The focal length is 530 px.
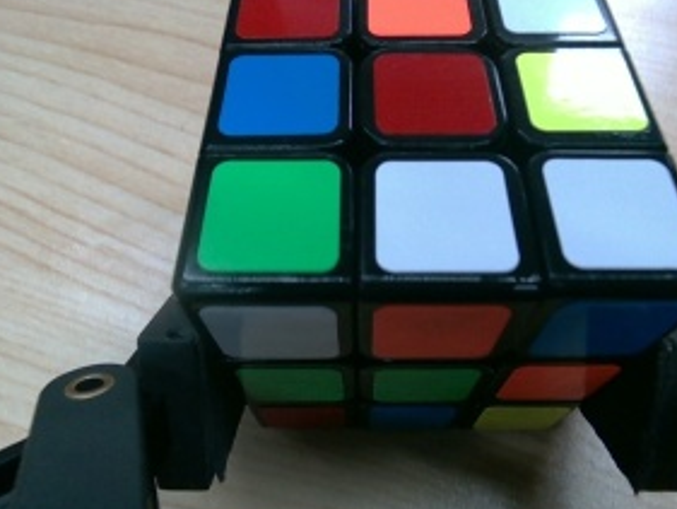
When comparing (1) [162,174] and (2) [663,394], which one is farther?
(1) [162,174]

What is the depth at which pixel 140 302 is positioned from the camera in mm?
115

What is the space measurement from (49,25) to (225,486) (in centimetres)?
15.0

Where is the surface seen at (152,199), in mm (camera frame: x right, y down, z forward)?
(-45, -14, 130)

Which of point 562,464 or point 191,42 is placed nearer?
point 562,464

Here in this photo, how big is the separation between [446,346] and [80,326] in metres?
0.085

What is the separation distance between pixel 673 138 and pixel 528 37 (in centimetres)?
9.4

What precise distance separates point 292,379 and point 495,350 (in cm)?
2.7

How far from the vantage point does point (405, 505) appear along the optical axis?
0.305 ft

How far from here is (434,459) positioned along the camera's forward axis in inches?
3.81

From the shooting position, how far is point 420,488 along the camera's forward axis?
94 mm

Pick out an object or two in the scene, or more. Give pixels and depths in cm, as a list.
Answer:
- scrambled colour cube (432, 143): 6.0 cm

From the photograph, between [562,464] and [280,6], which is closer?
[280,6]

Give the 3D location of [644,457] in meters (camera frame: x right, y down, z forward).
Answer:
(0.040, 0.026, 0.066)

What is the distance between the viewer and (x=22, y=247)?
123mm

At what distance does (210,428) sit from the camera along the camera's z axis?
69 millimetres

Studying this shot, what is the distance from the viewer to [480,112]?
0.063 metres

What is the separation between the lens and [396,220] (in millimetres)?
56
